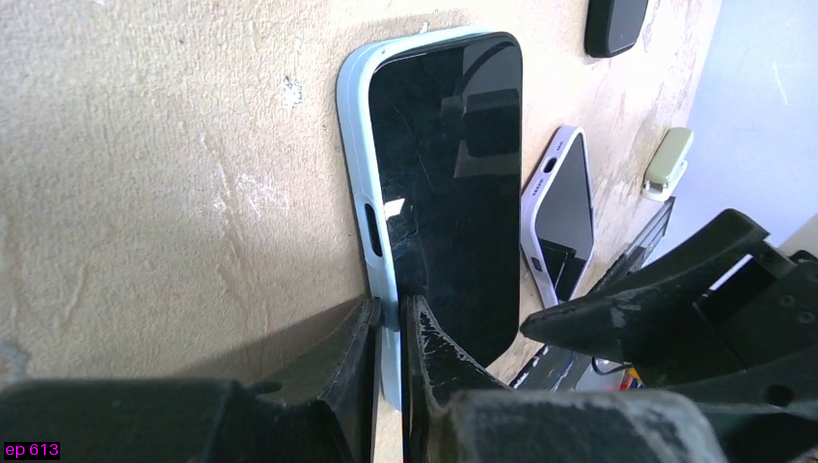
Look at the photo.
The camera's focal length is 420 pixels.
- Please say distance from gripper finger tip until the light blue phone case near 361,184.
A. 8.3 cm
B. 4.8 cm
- B
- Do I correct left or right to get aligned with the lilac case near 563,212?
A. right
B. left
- A
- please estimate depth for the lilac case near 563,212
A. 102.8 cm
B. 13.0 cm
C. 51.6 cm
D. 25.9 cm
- D
